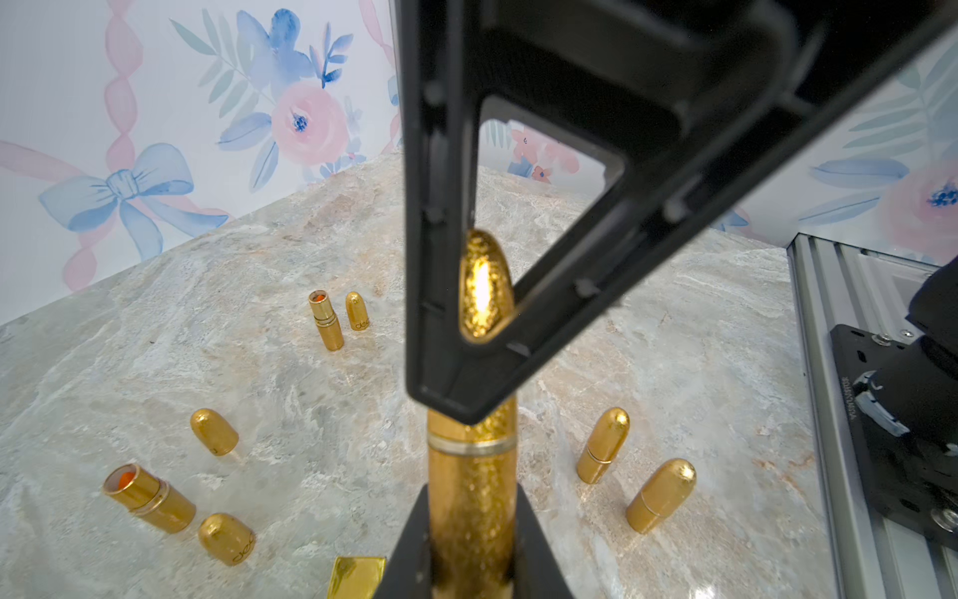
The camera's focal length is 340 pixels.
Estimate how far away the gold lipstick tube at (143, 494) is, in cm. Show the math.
True span: about 5.9 cm
Opposite edges: (109, 474), (190, 522)
Span in pixels = sqrt((190 - 109)^2 + (522 - 474)^2) = 94 px
Depth = focal length * true span / span in pixels = 340 * 5.9 / 94 = 21.3 cm
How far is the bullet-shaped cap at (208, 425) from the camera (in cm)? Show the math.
True span: about 4.0 cm
Opposite edges: (195, 411), (231, 450)
Span in pixels = sqrt((231 - 195)^2 + (450 - 411)^2) = 53 px
Depth = focal length * true span / span in pixels = 340 * 4.0 / 53 = 25.7 cm
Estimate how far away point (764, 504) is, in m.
0.242
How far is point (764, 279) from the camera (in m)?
0.424
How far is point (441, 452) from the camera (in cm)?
6.8
